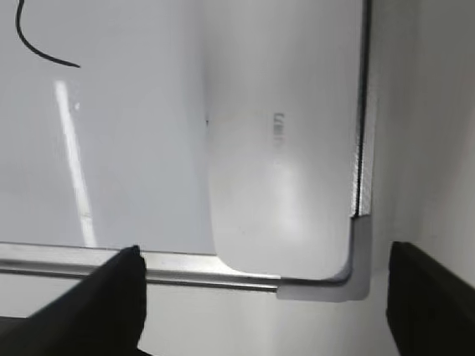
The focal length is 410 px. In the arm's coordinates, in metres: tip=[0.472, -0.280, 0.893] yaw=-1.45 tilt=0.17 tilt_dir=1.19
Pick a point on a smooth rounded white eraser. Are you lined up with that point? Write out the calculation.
Smooth rounded white eraser: pixel (280, 142)
Going straight down, the gripper lands at: (283, 198)
Gap right in the picture ≈ -0.002 m
Gap up in the picture ≈ 0.024 m
Picture right, in the arm's axes = (cos(yaw), sin(yaw)) = (cos(-1.45), sin(-1.45)) = (0.121, -0.993)
Picture up, in the arm's axes = (-sin(yaw), cos(yaw)) = (0.993, 0.121)
Move = gap right · picture right + gap up · picture up = -0.002 · (0.121, -0.993) + 0.024 · (0.993, 0.121) = (0.024, 0.005) m
New position = tip + move = (0.472, -0.280) + (0.024, 0.005) = (0.496, -0.275) m
Distance to move = √(0.024² + 0.005²) = 0.025 m
Lined up (within 0.02 m)? 0.025 ≥ 0.02, so no
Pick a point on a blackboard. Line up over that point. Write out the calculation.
Blackboard: pixel (108, 152)
Going straight down, the gripper lands at: (283, 198)
Gap right in the picture ≈ -0.095 m
Gap up in the picture ≈ 0.008 m
Picture right, in the arm's axes = (cos(yaw), sin(yaw)) = (cos(-1.45), sin(-1.45)) = (0.121, -0.993)
Picture up, in the arm's axes = (-sin(yaw), cos(yaw)) = (0.993, 0.121)
Move = gap right · picture right + gap up · picture up = -0.095 · (0.121, -0.993) + 0.008 · (0.993, 0.121) = (-0.004, 0.095) m
New position = tip + move = (0.472, -0.280) + (-0.004, 0.095) = (0.468, -0.185) m
Distance to move = √((-0.004)² + 0.095²) = 0.095 m
Already lined up (within 0.02 m)? 0.095 ≥ 0.02, so no
